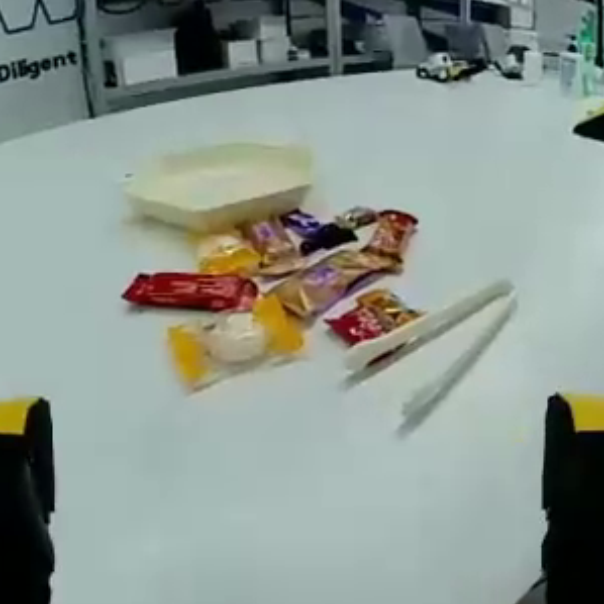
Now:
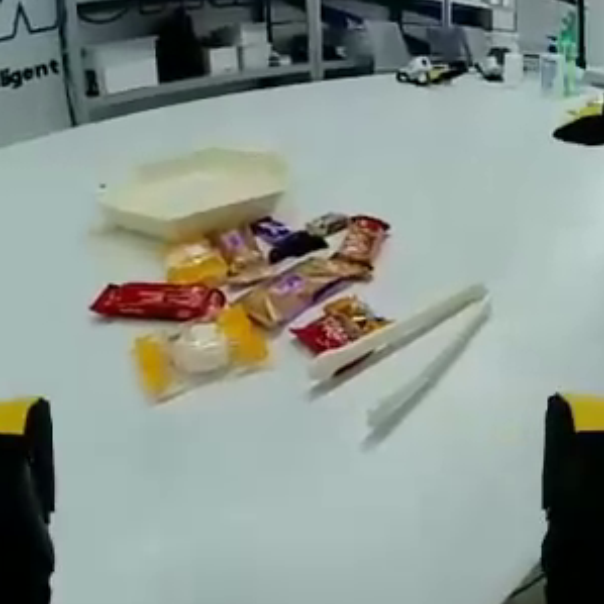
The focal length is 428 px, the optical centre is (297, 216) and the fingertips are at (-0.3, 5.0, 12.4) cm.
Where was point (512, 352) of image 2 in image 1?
[533, 350]
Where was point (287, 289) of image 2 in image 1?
[321, 281]
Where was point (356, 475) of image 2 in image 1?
[380, 472]
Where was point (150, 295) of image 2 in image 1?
[183, 285]
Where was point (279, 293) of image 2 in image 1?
[313, 284]
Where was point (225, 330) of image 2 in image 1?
[261, 319]
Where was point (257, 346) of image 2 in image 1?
[293, 336]
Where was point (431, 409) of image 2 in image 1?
[456, 404]
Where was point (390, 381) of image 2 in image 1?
[421, 374]
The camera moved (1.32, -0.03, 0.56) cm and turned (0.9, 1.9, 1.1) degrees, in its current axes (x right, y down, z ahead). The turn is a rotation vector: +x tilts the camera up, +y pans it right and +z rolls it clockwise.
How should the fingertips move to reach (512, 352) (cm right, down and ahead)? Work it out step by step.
In image 1: (533, 350)
Lens distortion: too large to triangulate
Depth ≈ 23.3 cm
Right of the camera ≈ 13.4 cm
Down from the camera ≈ 8.5 cm
Offset = (right, down, depth) - fingertips = (13.4, 8.5, 23.3) - (-0.3, 5.0, 12.4) = (13.7, 3.5, 10.9) cm
Between the fingers? no
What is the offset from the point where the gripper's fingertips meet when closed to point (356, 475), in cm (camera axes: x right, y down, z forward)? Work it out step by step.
In image 1: (380, 472)
Lens distortion: too large to triangulate
Depth ≈ 17.0 cm
Right of the camera ≈ 2.7 cm
Down from the camera ≈ 12.0 cm
Offset = (right, down, depth) - fingertips = (2.7, 12.0, 17.0) - (-0.3, 5.0, 12.4) = (3.0, 7.0, 4.6) cm
Between the fingers? no
